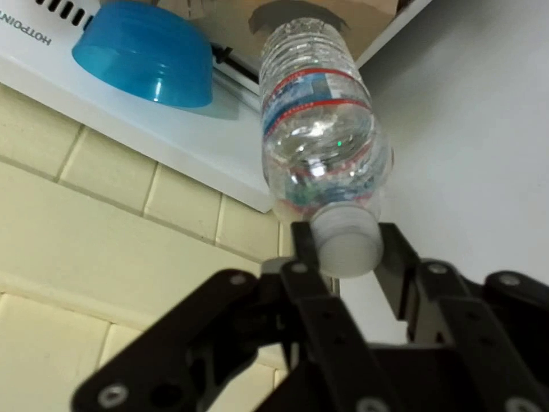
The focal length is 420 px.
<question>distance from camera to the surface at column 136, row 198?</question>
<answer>That's 16.6 in.</answer>
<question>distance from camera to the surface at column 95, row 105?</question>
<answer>That's 15.7 in.</answer>
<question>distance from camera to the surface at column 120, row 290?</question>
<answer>That's 14.1 in.</answer>
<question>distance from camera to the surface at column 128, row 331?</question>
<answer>That's 14.1 in.</answer>
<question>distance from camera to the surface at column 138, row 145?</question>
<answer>That's 17.1 in.</answer>
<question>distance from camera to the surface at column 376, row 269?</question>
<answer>That's 6.5 in.</answer>
